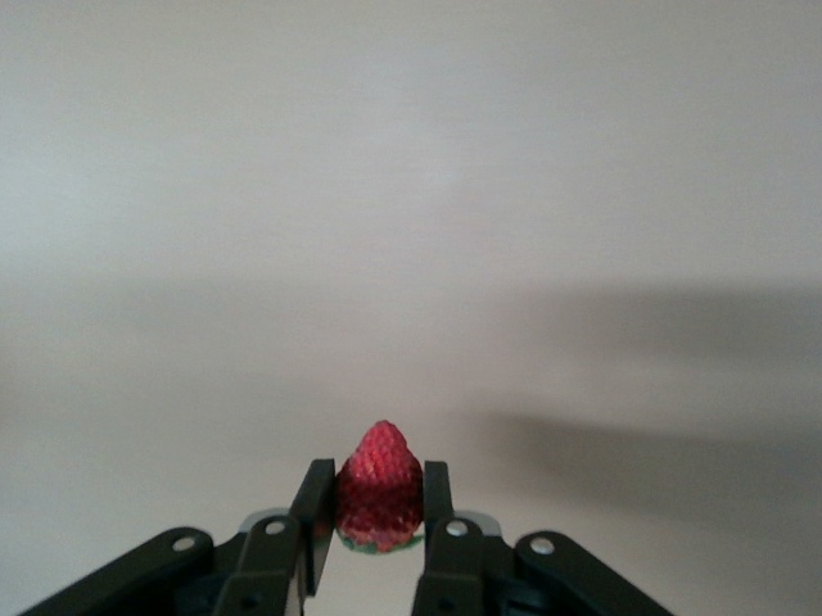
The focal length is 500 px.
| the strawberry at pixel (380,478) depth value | 145 mm. |
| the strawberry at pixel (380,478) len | 38 mm. |
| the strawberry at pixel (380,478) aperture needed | 26 mm. |
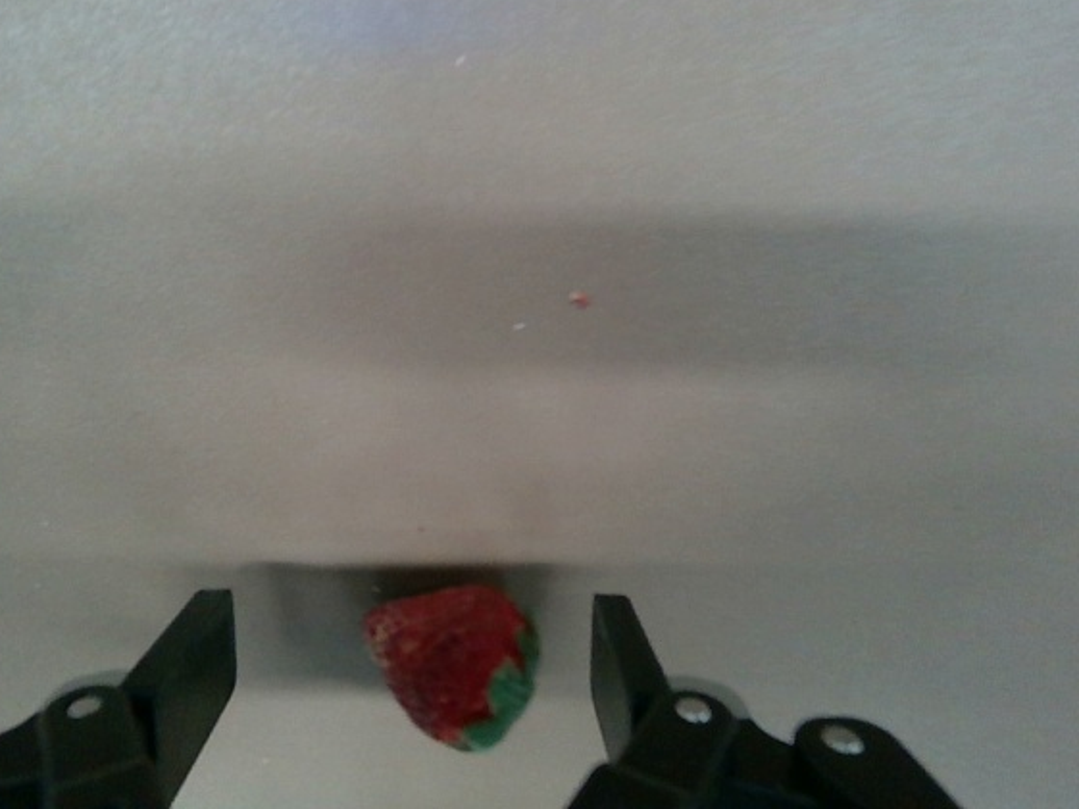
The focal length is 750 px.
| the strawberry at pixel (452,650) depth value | 146 mm. |
